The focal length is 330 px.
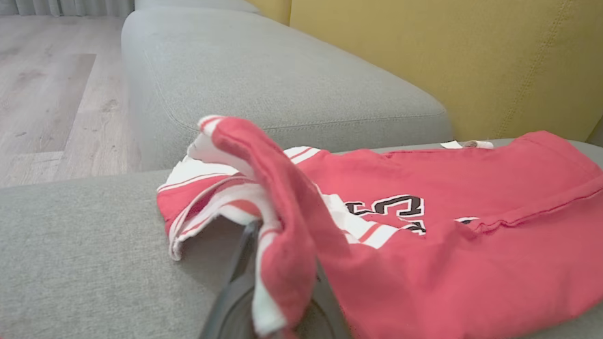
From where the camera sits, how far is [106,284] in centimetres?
16.9

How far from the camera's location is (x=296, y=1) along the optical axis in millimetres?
1434

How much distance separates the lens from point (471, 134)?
71.1cm

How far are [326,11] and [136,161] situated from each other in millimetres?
817

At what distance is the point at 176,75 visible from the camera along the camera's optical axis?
599mm

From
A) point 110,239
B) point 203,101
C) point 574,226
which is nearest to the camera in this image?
point 110,239

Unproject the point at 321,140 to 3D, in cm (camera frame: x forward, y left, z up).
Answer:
(53.7, -3.0, 4.4)

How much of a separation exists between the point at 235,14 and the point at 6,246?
3.950 ft

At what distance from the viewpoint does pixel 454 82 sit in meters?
0.739

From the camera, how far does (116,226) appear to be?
0.212 metres

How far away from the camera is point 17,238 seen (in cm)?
19.1

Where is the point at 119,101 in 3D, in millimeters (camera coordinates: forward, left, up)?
(1344, 747, 283)

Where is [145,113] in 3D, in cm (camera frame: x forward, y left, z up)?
(59.5, 28.2, 10.2)

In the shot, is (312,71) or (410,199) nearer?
(410,199)

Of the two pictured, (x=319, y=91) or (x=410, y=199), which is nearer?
(x=410, y=199)

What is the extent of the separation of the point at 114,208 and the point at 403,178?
23.7cm

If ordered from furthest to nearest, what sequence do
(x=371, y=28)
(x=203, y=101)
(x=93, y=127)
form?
(x=93, y=127) > (x=371, y=28) > (x=203, y=101)

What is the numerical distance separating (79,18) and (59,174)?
2.505m

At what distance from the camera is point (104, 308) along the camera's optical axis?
0.509ft

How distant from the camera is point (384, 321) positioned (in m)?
0.141

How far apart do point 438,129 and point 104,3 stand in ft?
10.597

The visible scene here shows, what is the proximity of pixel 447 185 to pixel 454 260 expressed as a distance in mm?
117

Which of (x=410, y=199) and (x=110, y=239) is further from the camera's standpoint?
(x=410, y=199)
